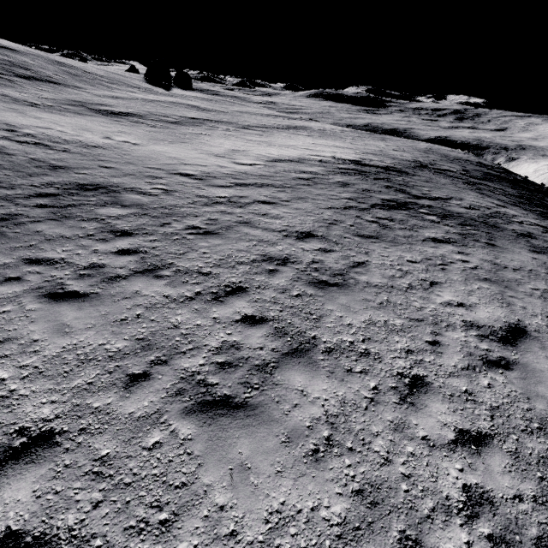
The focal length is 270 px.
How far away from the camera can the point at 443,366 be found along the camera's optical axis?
5.41 m

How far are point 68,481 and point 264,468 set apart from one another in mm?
2298

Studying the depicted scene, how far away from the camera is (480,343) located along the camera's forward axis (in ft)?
20.1

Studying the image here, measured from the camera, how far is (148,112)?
29.7m

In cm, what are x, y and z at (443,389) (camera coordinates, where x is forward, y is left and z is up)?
(494, -305, -208)

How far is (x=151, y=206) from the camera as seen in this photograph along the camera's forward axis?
32.5 ft

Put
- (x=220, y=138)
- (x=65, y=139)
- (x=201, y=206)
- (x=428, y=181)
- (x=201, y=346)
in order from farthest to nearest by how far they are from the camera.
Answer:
(x=220, y=138), (x=428, y=181), (x=65, y=139), (x=201, y=206), (x=201, y=346)

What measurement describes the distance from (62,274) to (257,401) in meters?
5.34

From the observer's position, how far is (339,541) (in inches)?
120

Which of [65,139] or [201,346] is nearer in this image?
[201,346]

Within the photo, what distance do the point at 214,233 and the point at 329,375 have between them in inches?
229

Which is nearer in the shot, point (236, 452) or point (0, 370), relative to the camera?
point (236, 452)

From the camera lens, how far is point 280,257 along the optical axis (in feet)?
26.5

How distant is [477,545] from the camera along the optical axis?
3168mm

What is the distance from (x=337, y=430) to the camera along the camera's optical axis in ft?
13.4

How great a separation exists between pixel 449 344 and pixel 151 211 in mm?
9636

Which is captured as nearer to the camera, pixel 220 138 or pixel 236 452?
pixel 236 452

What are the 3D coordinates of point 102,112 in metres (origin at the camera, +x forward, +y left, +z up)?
(25.25, 15.82, 14.87)

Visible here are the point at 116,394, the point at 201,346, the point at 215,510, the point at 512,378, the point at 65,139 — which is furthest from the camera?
the point at 65,139

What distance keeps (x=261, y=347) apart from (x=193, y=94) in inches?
3034

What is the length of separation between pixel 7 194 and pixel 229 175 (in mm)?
8798

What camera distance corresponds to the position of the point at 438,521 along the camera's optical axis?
10.9ft

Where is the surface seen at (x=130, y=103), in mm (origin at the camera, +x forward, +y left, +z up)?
(32844, 17192, 20476)
